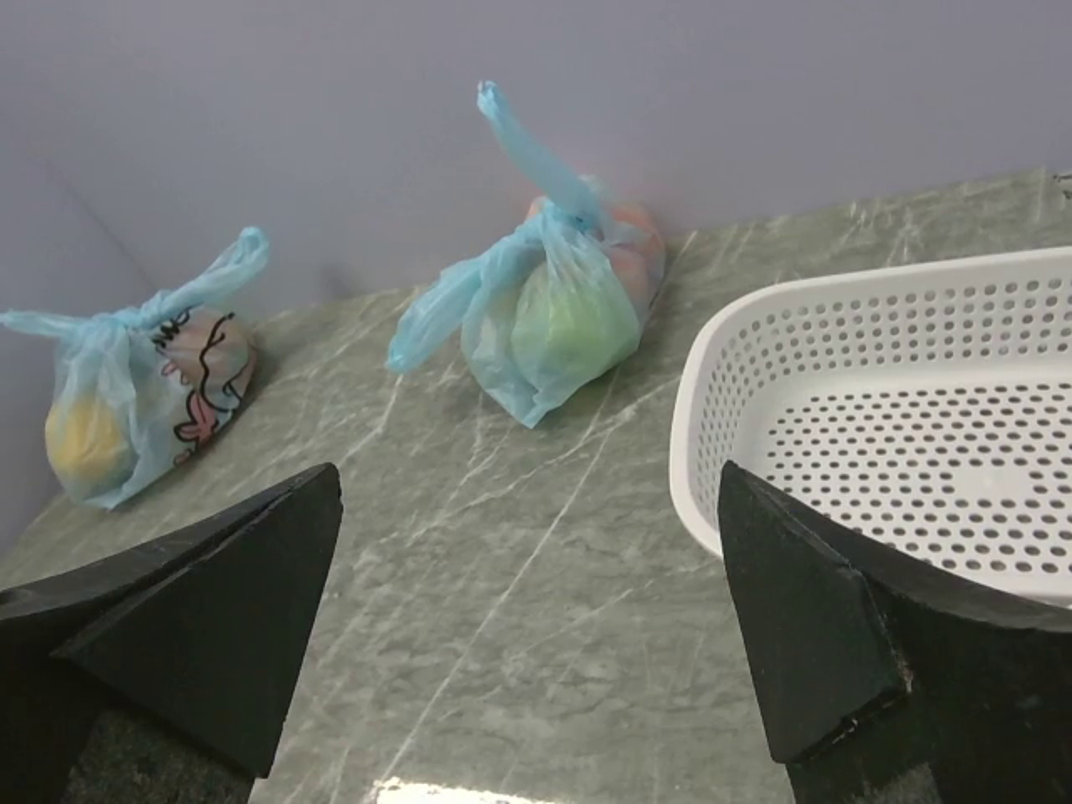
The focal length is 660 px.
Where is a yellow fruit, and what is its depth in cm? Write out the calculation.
Location: (87, 444)
Edge pixels: (70, 403), (101, 483)
Size in the image = √((101 - 70)² + (483 - 403)²) = 86 px
Physical size ≈ 9.2 cm
Distance = focal length · physical size / size in the image = 660 · 9.2 / 86 = 70.6 cm
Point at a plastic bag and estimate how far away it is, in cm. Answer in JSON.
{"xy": [548, 309], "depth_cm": 55.8}
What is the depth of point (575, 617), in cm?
44.3
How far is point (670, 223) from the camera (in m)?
0.73
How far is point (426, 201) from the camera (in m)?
0.78
